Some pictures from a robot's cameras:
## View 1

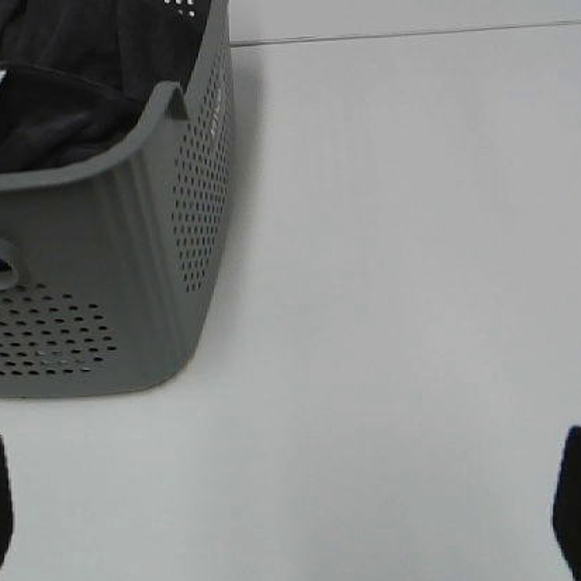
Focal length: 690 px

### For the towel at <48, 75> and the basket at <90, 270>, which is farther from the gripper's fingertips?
The towel.

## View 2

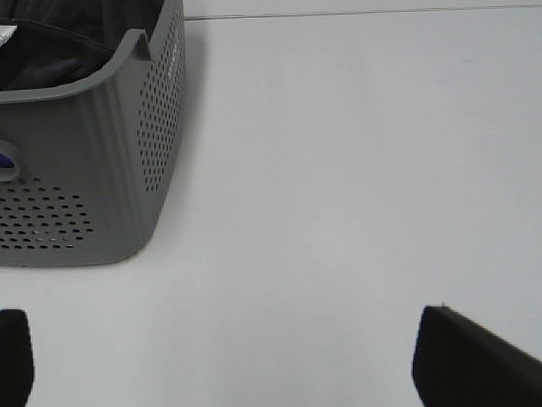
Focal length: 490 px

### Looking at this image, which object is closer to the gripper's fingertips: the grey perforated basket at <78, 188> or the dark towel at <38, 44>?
The grey perforated basket.

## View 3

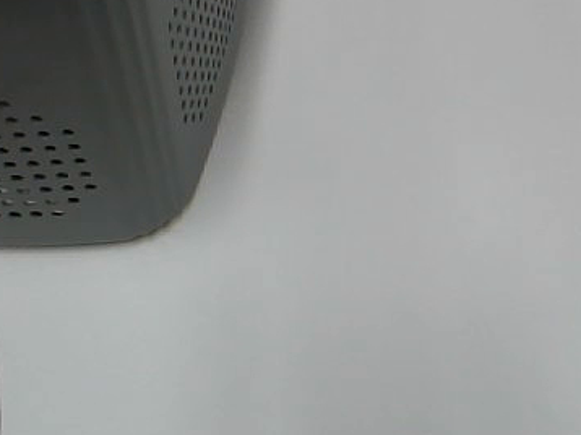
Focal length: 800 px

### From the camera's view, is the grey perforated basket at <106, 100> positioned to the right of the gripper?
No.

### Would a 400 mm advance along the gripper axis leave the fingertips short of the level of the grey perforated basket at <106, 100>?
No.

